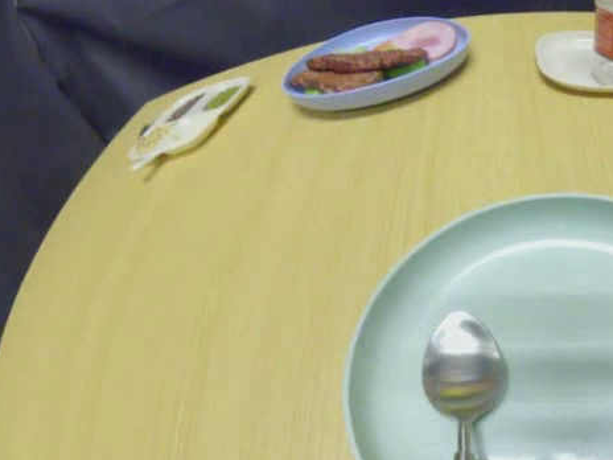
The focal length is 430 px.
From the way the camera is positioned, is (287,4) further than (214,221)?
Yes

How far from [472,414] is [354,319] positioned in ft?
0.32

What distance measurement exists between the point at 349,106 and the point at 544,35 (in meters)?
0.23

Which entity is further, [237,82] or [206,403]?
[237,82]

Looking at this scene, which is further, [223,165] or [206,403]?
[223,165]

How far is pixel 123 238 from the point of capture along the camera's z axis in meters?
0.45

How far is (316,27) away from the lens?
2.205 ft

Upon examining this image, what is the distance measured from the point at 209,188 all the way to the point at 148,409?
242 millimetres

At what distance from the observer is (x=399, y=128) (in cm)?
35.9

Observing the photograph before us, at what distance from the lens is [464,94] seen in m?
0.36

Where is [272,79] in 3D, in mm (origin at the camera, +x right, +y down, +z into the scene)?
(-64, -235, 561)

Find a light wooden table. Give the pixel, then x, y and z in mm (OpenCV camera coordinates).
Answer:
(209,337), at (-71, 79, 282)

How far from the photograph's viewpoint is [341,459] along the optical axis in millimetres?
184

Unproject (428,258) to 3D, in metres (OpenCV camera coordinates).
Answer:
(0.064, 0.017, 0.217)

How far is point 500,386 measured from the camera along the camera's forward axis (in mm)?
165

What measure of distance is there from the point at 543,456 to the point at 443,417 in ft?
0.17

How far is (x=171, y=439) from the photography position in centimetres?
24.0

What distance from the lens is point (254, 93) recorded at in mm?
553
